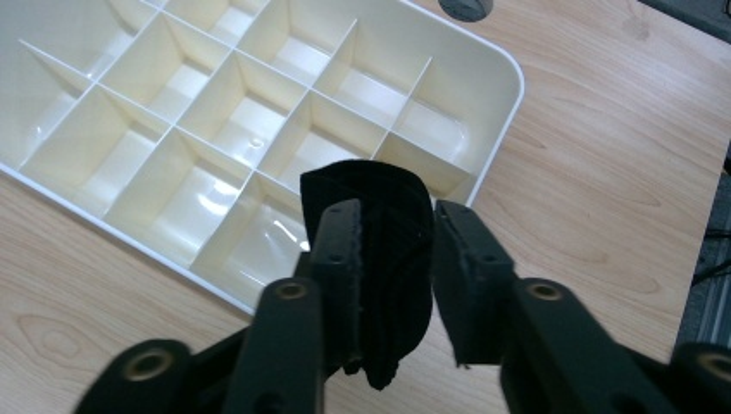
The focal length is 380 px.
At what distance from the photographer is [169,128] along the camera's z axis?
0.221 metres

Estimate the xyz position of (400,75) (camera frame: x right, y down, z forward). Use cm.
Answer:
(2.7, -9.8, 28.0)

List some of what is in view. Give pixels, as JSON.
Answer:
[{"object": "black fabric", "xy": [380, 181]}]

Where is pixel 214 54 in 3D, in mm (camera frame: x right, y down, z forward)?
(-105, -106, 261)

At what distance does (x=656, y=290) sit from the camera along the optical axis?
0.268m

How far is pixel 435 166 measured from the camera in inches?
9.44

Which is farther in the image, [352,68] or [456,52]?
[352,68]

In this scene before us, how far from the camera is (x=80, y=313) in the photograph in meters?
0.238

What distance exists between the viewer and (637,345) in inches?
10.11

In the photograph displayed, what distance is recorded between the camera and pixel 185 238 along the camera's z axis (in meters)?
0.253

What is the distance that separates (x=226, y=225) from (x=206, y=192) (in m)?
0.056

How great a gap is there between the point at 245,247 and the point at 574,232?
9.35 inches

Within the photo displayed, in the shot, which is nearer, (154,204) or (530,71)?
(154,204)

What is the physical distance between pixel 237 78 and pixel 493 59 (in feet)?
0.562

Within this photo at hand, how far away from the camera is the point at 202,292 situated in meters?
0.246

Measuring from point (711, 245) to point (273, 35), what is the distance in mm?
1133

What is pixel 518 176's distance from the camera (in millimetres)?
285

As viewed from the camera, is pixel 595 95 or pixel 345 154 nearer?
pixel 345 154
